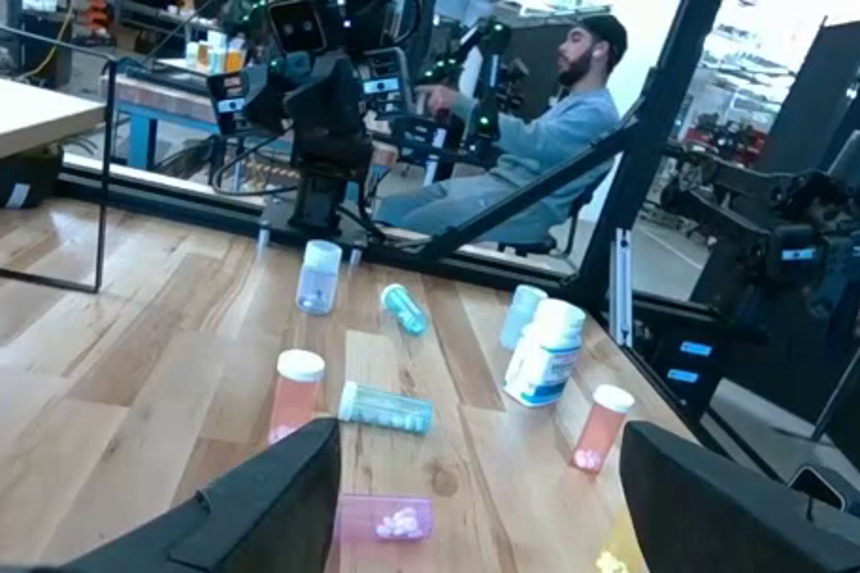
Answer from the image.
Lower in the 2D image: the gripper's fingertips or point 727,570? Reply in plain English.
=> Point 727,570 is lower in the 2D image.
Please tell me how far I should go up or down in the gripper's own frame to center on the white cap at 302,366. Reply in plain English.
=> The TCP, moving up or down in the tool frame to center on the white cap at 302,366, needs to go 0.076 m down.
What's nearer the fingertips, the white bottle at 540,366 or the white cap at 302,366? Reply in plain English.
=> The white cap is nearer.
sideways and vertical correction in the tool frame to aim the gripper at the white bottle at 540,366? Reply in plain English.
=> The gripper should go 0.072 m to the right and 0.132 m down.
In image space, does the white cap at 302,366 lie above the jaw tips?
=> Yes.
